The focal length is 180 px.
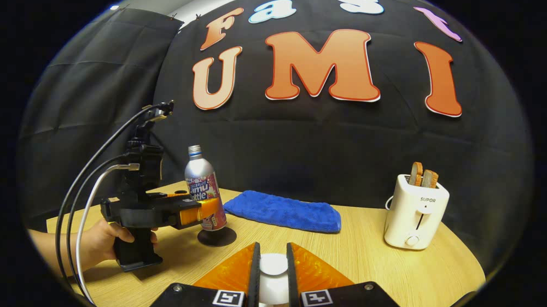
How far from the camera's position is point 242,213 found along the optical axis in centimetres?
48.1

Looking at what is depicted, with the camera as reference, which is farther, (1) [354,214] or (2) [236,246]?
(1) [354,214]

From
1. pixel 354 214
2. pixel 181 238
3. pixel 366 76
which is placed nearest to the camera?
pixel 181 238

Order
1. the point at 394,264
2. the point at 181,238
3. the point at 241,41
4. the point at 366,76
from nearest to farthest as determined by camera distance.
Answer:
the point at 394,264, the point at 181,238, the point at 366,76, the point at 241,41

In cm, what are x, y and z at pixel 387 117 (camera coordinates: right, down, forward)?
(32.8, -12.7, 42.1)

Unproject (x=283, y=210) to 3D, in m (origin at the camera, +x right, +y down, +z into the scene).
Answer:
(0.029, 0.191, 0.495)

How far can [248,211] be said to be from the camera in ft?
1.613

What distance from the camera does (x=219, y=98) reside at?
0.655 metres

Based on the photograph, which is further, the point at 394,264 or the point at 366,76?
the point at 366,76

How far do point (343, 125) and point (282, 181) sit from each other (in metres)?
0.304

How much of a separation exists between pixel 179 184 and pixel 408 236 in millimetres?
945

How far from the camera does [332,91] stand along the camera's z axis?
18.85 inches

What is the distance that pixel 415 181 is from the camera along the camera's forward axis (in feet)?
1.003

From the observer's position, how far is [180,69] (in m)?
0.768

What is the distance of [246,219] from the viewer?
0.467 m

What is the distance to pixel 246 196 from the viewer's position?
0.603 metres

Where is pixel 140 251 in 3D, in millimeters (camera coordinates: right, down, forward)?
(-198, 158, 160)

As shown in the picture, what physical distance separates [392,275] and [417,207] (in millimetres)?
159

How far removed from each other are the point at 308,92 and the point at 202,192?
0.445 meters

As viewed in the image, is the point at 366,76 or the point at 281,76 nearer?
the point at 366,76

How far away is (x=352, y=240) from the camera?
1.134ft

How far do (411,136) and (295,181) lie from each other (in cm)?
42.2

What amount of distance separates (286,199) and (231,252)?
312 millimetres
